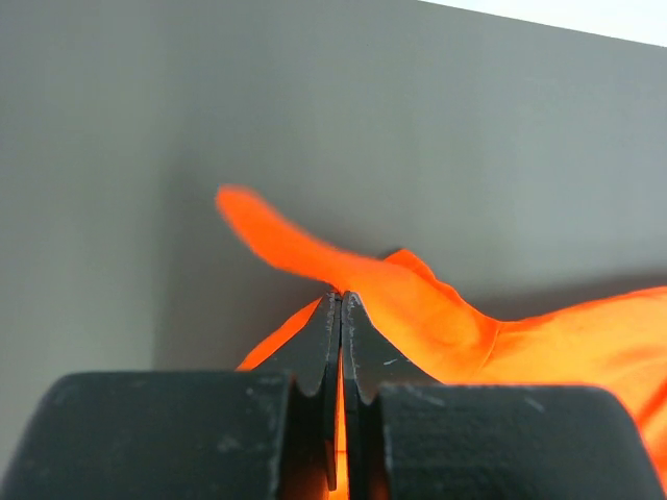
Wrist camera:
Operator: What's the camera's distance to the cloth at pixel (417, 302) in mm?
Robot: 276 millimetres
Operator: What is the distance between the camera and the spot at (461, 279) in mm?
Robot: 290 millimetres
Operator: What's the distance to the spot at (562, 120) from the camera position in mm?
Robot: 309 millimetres
